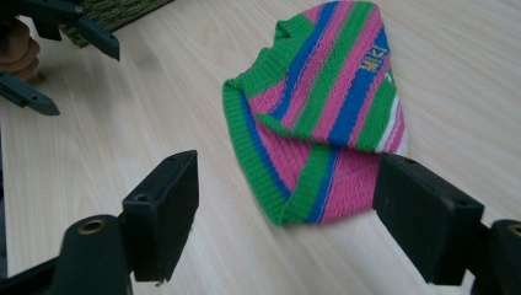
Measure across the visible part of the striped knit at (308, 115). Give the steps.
Physical size ≈ 13.8 cm
Edges: (229, 133), (397, 96)
Size in the image = √((397 − 229)² + (133 − 96)²) = 172 px
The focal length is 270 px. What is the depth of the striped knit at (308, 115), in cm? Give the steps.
Depth = focal length × physical size / size in the image = 270 × 13.8 / 172 = 21.7 cm
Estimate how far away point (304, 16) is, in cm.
26.3
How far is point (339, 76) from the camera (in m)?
0.219
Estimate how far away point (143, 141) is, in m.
0.246
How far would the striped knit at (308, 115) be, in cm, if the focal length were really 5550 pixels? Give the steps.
Depth = focal length × physical size / size in the image = 5550 × 13.8 / 172 = 445.3 cm
